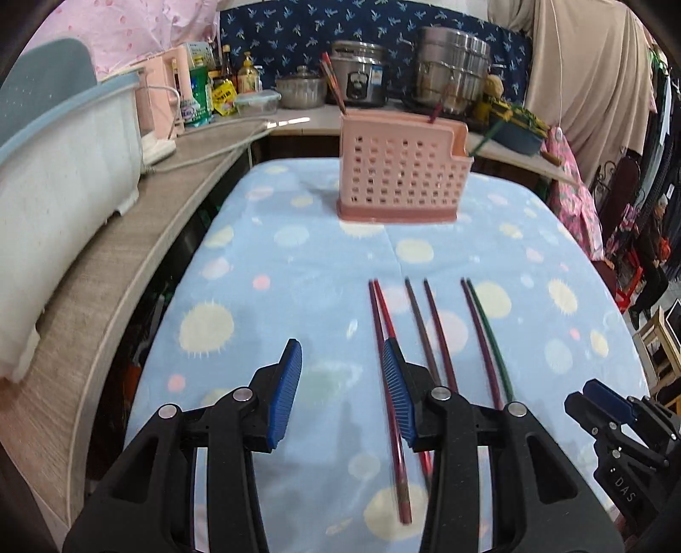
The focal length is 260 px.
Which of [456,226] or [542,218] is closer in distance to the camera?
[456,226]

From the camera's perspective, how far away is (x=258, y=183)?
16.83 inches

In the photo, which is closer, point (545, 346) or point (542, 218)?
point (545, 346)

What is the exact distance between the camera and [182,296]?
0.26 m

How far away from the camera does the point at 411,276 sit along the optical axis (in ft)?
0.95

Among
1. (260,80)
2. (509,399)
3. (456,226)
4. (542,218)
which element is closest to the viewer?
(509,399)

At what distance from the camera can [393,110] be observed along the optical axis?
819 millimetres

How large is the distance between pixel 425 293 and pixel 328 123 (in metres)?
0.55

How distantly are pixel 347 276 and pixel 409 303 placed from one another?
73 millimetres

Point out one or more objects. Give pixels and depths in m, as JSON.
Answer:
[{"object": "table", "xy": [298, 264], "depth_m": 0.296}]

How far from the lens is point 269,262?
296 mm

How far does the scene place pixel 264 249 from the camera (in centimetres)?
31.1

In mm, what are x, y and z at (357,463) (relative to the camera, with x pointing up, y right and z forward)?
(-140, 12, 159)

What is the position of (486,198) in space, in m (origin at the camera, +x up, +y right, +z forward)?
(0.151, 0.283, 0.438)

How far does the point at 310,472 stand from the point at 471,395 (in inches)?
5.91

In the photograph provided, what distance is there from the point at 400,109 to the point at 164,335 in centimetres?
100.9

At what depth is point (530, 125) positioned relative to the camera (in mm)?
560

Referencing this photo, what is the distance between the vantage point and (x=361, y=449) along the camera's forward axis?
167mm
